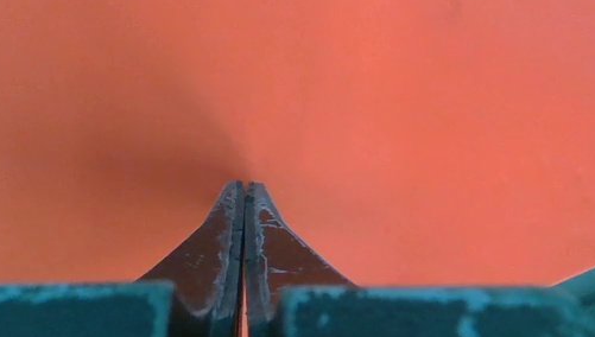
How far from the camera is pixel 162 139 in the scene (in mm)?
143

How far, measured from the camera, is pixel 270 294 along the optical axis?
0.073m

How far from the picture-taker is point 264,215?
0.115 meters

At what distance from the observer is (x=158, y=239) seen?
0.146 m

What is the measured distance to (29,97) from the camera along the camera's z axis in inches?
5.08

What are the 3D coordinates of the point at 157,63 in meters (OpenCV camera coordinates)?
(-0.040, -0.030, 0.140)

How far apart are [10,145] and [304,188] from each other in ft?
0.278

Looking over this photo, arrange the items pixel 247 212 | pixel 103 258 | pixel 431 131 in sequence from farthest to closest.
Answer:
pixel 431 131, pixel 103 258, pixel 247 212

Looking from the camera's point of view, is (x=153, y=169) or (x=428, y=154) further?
(x=428, y=154)

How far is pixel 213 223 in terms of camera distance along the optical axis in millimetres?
108

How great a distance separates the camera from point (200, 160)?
14.7cm

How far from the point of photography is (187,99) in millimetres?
144

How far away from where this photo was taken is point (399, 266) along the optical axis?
0.564ft

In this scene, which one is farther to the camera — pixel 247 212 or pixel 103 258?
pixel 103 258

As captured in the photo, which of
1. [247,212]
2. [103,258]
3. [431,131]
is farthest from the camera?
[431,131]

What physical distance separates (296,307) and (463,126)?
0.154 metres

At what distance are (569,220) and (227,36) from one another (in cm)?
13.8

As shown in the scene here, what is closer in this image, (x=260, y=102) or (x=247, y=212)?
(x=247, y=212)

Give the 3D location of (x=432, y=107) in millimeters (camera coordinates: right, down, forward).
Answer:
(44, -20, 171)

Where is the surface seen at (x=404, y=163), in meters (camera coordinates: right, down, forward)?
(0.034, -0.002, 0.170)

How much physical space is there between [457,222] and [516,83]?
0.170 feet

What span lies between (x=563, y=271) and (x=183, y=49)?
154mm

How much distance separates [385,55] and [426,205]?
5.2 centimetres
